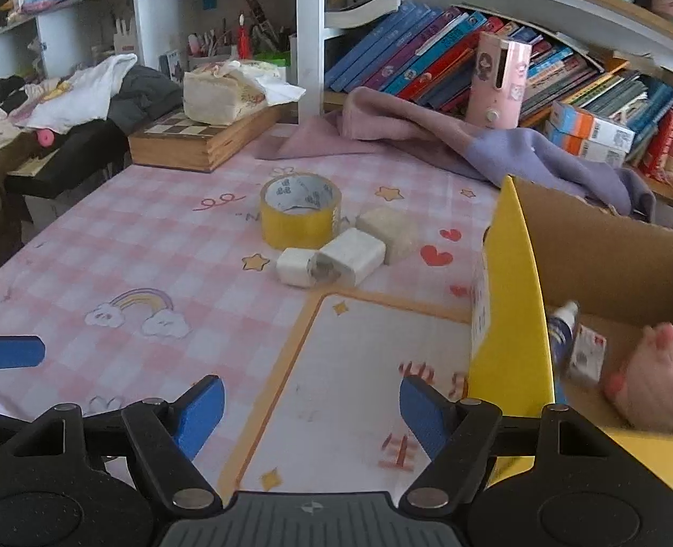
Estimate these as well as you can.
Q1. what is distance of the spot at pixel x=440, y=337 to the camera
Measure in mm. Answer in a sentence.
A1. Seen from the camera, the spot at pixel x=440, y=337 lies at a depth of 318 mm.

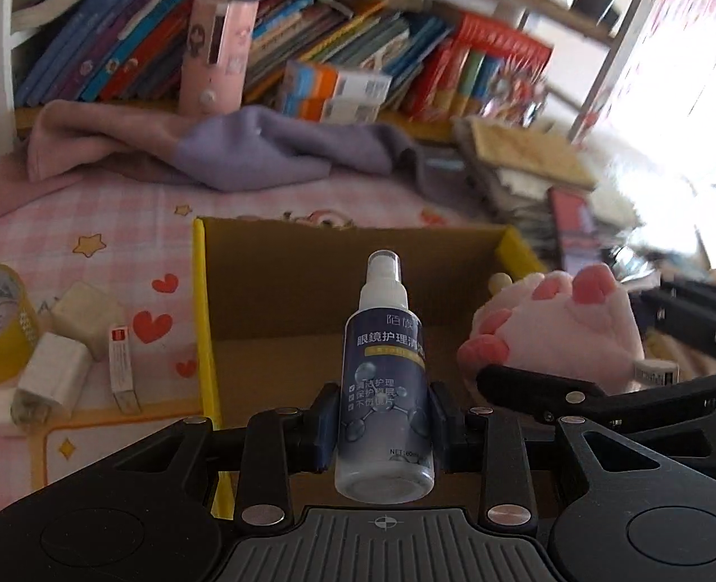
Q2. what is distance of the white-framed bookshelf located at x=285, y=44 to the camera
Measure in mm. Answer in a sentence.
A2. Seen from the camera, the white-framed bookshelf located at x=285, y=44 lies at a depth of 525 mm.

